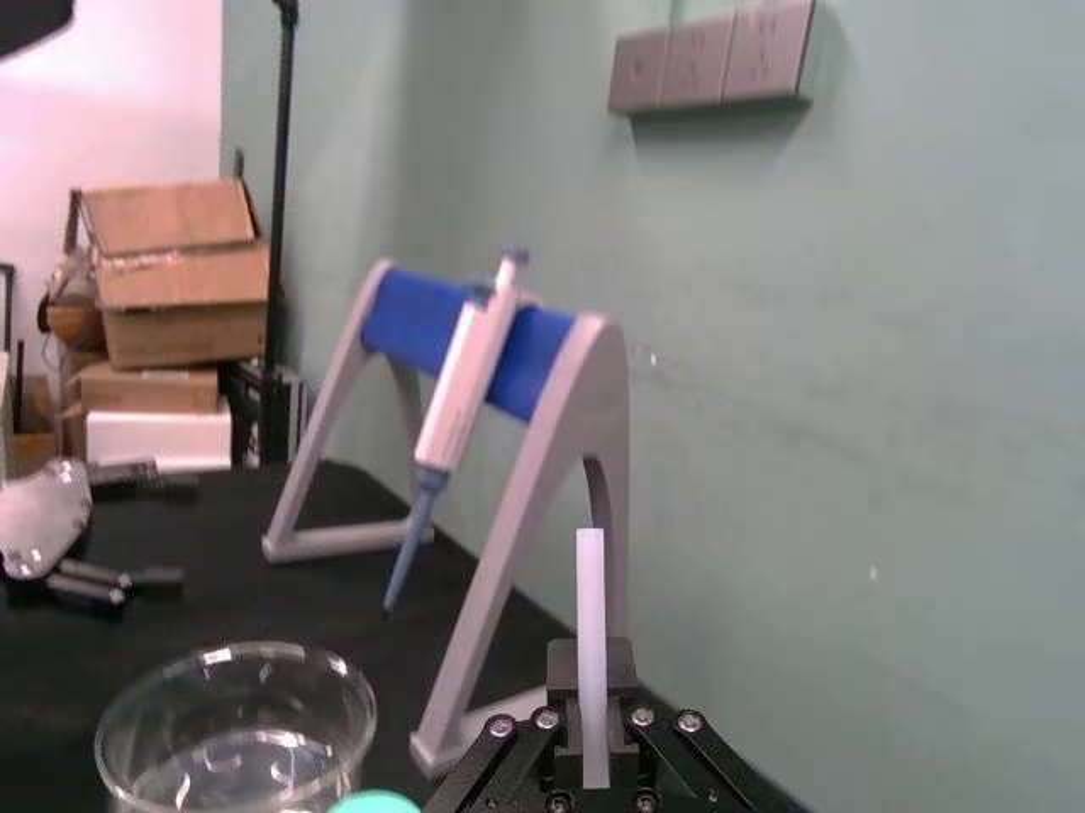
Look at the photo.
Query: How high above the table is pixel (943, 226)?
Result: roughly 37.9 cm
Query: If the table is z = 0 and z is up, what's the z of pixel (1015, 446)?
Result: roughly 21.1 cm
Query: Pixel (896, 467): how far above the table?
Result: roughly 16.1 cm
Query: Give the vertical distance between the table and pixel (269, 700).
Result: roughly 10.4 cm
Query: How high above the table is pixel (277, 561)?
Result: roughly 0.0 cm
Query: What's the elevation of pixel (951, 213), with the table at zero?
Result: roughly 39.0 cm
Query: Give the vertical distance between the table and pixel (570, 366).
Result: roughly 25.0 cm
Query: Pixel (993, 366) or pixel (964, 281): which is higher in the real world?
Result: pixel (964, 281)
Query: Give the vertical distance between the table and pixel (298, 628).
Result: roughly 0.0 cm
